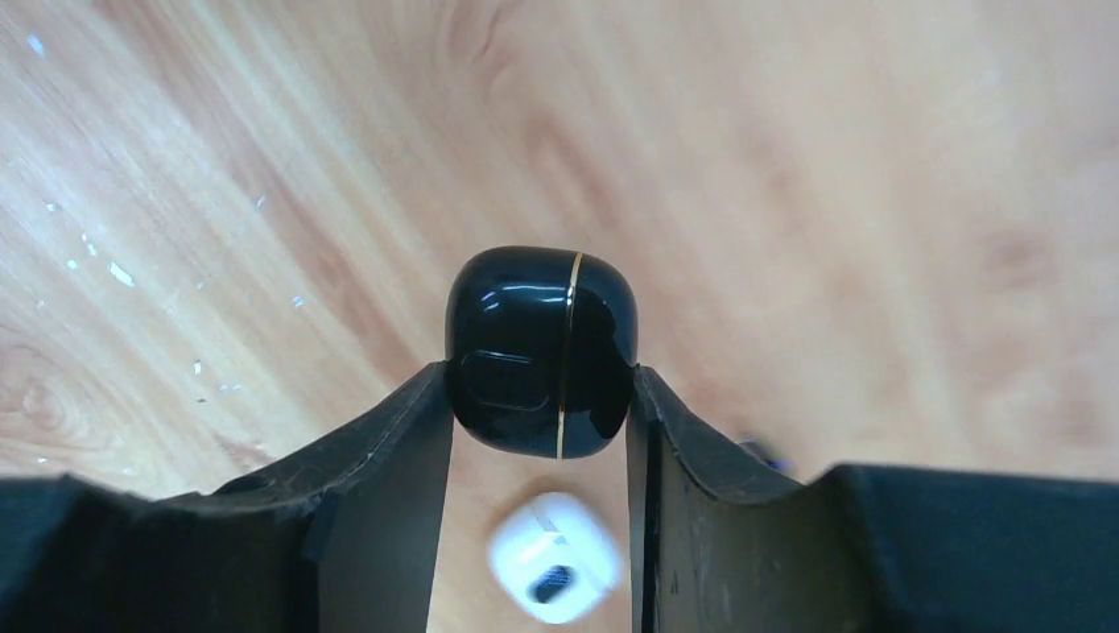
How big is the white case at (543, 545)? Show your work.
Physical size: about 5.1 cm
Edge pixels: (514, 513), (596, 603)
Size in pixels = sqrt((596 - 514)^2 + (603 - 513)^2) = 122 px
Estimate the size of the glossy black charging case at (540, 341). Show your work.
Physical size: about 4.9 cm
Edge pixels: (534, 456), (546, 248)
Size in pixels = sqrt((546 - 534)^2 + (456 - 248)^2) = 208 px
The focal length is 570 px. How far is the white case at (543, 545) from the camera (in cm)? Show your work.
Depth = focal length * physical size / size in pixels = 570 * 5.1 / 122 = 23.8 cm
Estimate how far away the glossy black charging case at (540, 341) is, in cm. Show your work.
Depth = focal length * physical size / size in pixels = 570 * 4.9 / 208 = 13.4 cm
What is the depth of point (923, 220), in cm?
27.5
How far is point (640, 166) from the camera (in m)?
0.23
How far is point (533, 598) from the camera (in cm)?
22.4
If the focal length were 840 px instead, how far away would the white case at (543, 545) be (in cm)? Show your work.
Depth = focal length * physical size / size in pixels = 840 * 5.1 / 122 = 35.1 cm
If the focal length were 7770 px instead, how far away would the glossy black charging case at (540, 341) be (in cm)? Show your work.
Depth = focal length * physical size / size in pixels = 7770 * 4.9 / 208 = 183.0 cm
